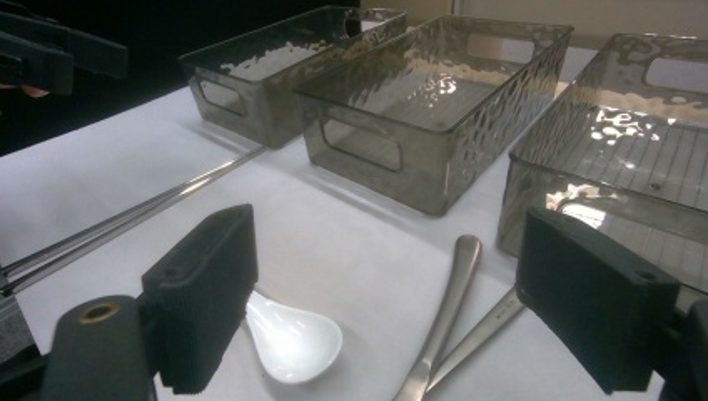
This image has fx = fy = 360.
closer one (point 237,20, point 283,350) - point 283,350
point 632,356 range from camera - 63 mm
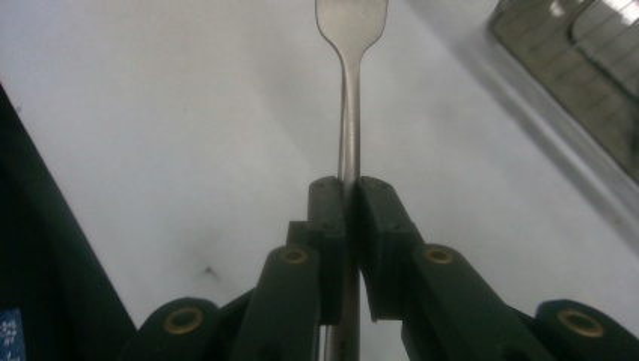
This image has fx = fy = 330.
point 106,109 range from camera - 187 mm
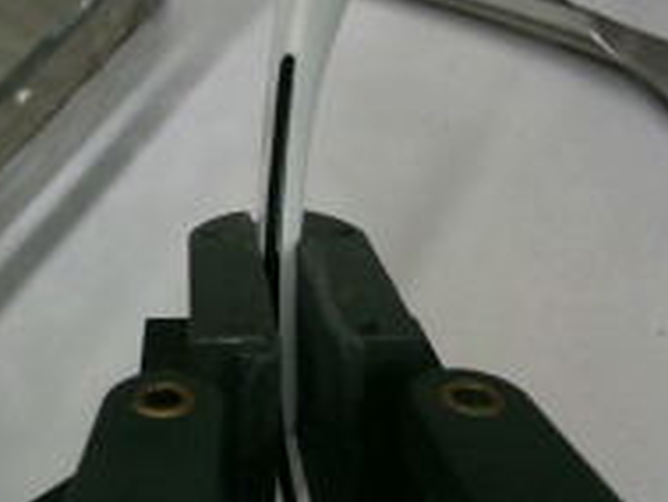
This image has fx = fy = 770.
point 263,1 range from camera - 229 mm
